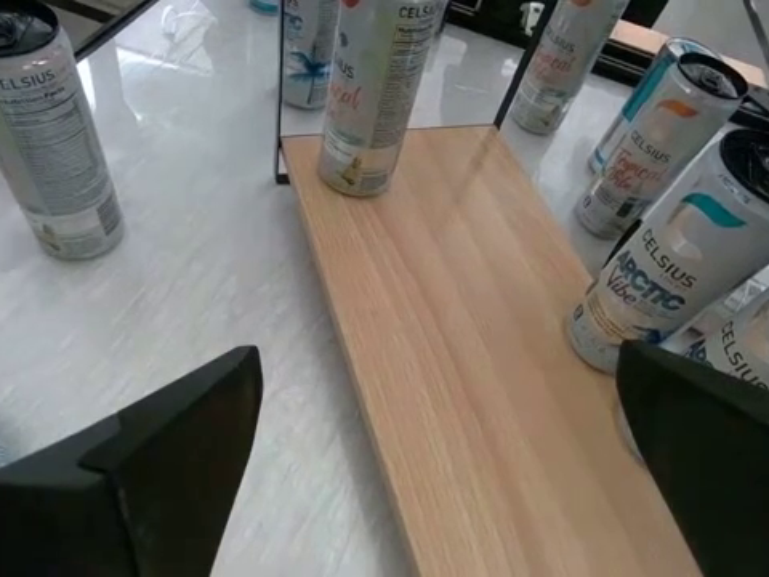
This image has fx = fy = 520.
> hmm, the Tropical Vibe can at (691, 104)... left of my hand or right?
Right!
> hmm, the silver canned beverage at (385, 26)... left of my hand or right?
Left!
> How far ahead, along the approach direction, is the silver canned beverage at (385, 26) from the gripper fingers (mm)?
The silver canned beverage at (385, 26): 207 mm.
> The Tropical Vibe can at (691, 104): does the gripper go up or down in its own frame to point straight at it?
You'd move up.
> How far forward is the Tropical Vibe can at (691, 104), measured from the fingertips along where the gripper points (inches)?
Something like 11.7 in.
